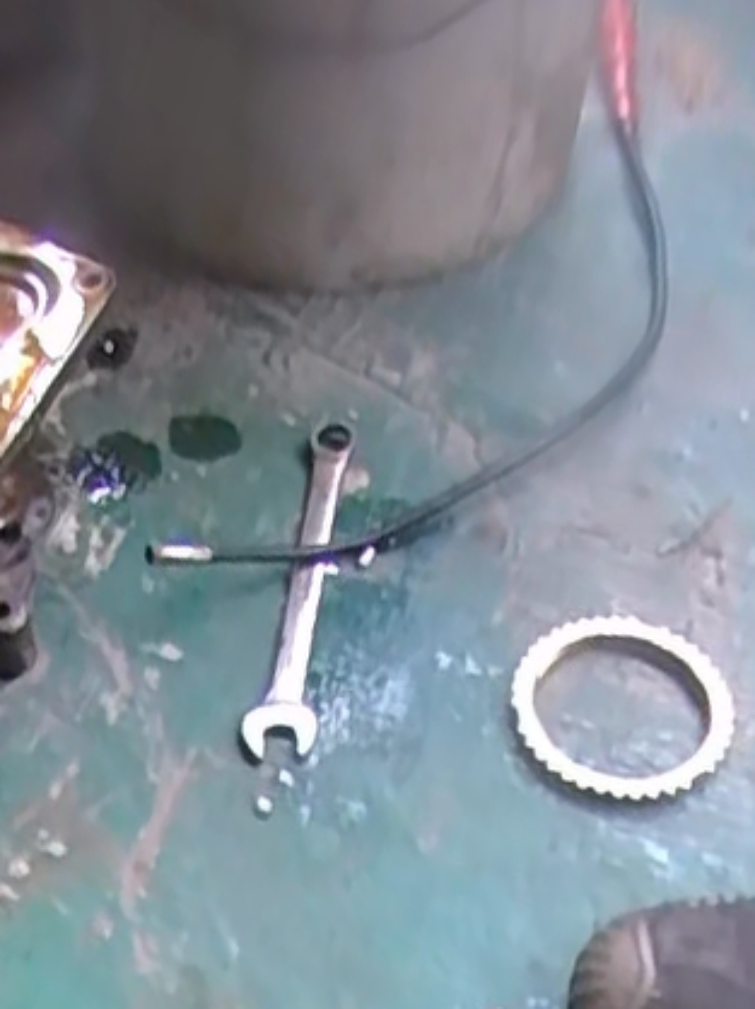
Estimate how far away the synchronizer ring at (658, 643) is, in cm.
55.8
